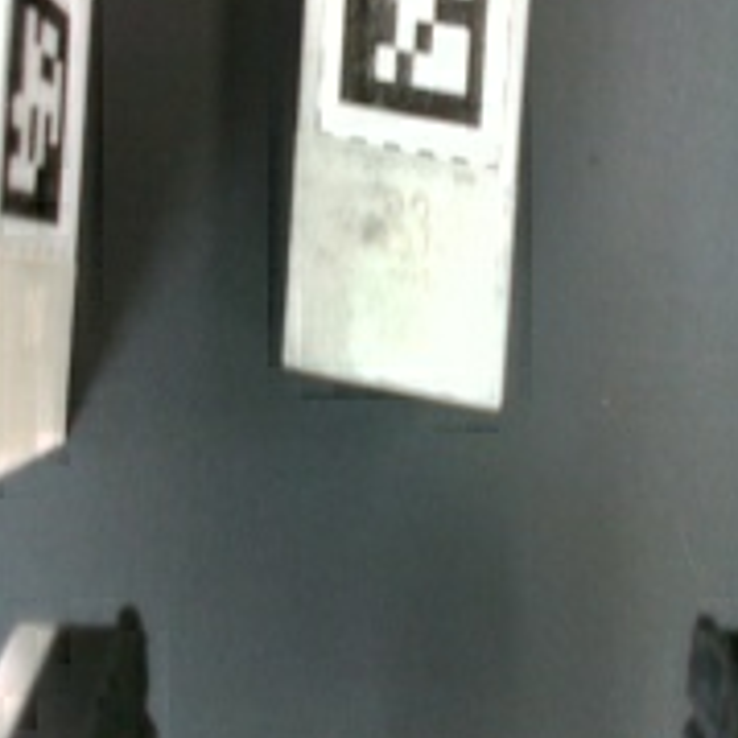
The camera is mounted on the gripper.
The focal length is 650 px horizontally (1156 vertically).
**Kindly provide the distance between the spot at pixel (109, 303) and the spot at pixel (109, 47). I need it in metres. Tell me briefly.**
0.025m

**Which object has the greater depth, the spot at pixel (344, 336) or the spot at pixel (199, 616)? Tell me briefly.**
That's the spot at pixel (199, 616).

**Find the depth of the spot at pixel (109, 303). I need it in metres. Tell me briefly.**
About 0.115m from the camera.

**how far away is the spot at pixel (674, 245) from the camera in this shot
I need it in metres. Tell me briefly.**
Depth: 0.121m.

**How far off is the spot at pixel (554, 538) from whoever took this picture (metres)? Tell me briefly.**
The camera is 0.122m from the spot at pixel (554, 538).

